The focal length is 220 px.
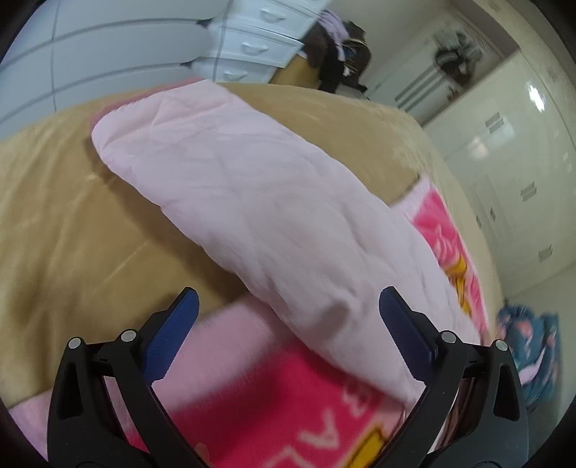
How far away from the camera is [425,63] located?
179.6cm

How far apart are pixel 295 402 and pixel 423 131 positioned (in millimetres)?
1414

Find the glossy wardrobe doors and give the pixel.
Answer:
(533, 97)

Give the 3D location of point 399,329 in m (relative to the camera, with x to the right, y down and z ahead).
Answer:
(0.050, 0.045, 0.083)

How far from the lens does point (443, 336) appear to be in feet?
0.203

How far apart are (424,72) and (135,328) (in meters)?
3.276

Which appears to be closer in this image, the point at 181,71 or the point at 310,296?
the point at 310,296

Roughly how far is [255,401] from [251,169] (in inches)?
5.78

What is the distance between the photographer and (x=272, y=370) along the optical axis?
0.383ft

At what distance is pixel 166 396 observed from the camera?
0.257 feet

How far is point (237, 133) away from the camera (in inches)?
6.47

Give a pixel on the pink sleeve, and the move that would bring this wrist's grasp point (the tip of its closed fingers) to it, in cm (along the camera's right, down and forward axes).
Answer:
(274, 223), offset (-0.7, -3.8, -0.4)

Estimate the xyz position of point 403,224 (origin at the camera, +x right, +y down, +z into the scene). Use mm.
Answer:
(121, -5, 210)

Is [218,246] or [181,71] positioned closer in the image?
[218,246]

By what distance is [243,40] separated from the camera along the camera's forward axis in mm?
705

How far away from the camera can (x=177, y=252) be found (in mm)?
131

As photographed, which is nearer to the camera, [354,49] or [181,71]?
[181,71]

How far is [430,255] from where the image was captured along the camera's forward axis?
0.715 feet

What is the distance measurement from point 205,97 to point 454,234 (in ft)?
1.883
